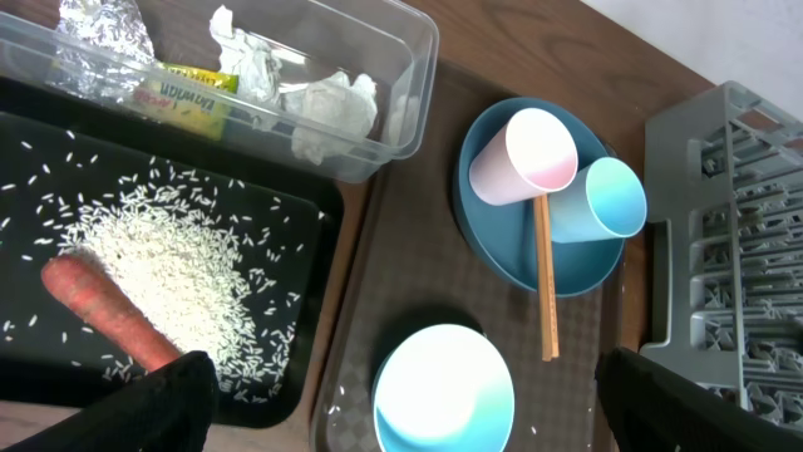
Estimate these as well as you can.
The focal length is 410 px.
If this photo were cut into a left photo and a right photo, which one, left or right, would the pink cup mostly be missing from?
Left
Cutting the print down the middle and keeping only the left piece, would you still have most of the black tray at pixel (x=40, y=113)?
Yes
Which of the image's two halves, left or right, should you print if you want the part of the black tray at pixel (x=40, y=113) out of the print?
Right
To line up the gripper with the pink cup, which way, right or left, should the pink cup be moved in the camera's view?
Left
